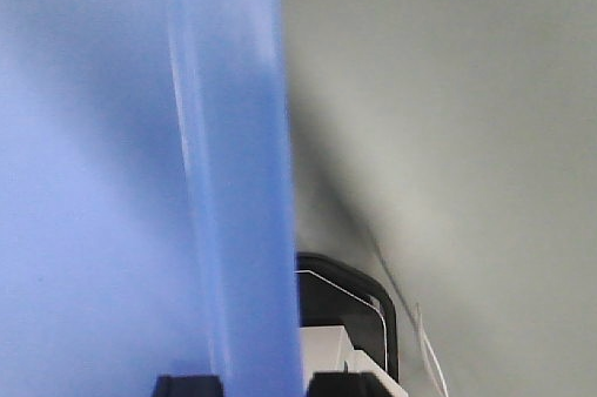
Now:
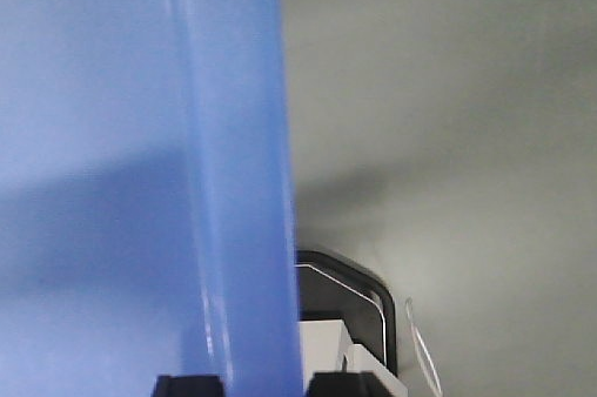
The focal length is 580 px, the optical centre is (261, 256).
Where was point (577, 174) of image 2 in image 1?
[580, 179]
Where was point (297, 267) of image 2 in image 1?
[298, 273]
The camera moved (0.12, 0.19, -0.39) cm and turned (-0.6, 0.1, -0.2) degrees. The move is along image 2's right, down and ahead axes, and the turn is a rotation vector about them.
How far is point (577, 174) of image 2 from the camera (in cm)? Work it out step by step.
Same point in image 1: (580, 179)
Lens distortion: small
Without the rotation = (580, 179) rotated by (0.6, -0.1, 0.2) degrees = (579, 174)
Disparity in x = 579 - 577 = 2 px, too small to triangulate
Depth by eye: about 92.5 cm
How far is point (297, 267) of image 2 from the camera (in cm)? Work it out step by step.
Same point in image 1: (298, 273)
Lens distortion: small
Without the rotation = (298, 273) rotated by (0.6, -0.1, 0.2) degrees = (297, 267)
Disparity in x = 297 - 297 = 0 px, too small to triangulate
Depth by eye: about 137.8 cm
